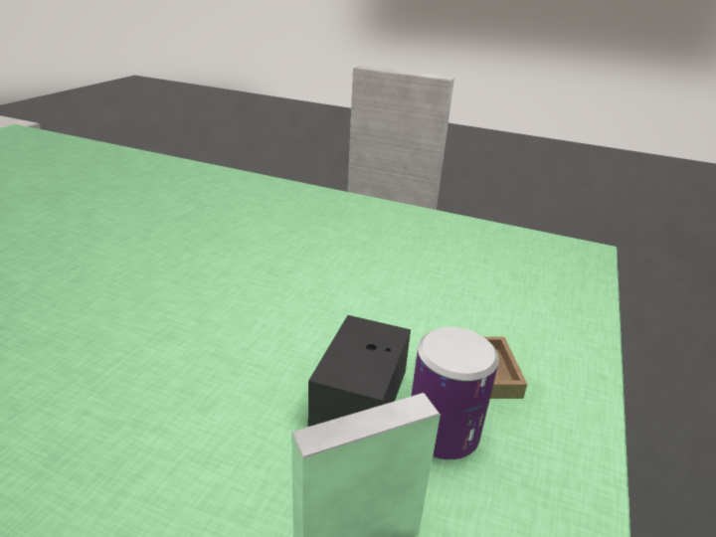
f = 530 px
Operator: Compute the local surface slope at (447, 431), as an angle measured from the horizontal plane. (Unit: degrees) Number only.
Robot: 90
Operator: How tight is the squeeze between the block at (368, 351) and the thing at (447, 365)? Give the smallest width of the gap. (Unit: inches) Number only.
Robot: 0.8
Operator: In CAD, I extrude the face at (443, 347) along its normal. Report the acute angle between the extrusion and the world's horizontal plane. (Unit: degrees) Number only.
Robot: 90
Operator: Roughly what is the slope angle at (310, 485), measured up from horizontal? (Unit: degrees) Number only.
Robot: 90
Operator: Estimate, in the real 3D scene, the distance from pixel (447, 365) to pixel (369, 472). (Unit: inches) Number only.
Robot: 5.1
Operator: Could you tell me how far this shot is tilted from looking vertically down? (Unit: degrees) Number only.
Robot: 60
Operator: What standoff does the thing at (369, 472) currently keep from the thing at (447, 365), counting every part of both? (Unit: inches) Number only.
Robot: 2.5
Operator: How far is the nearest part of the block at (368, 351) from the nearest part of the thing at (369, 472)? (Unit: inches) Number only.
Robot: 2.9
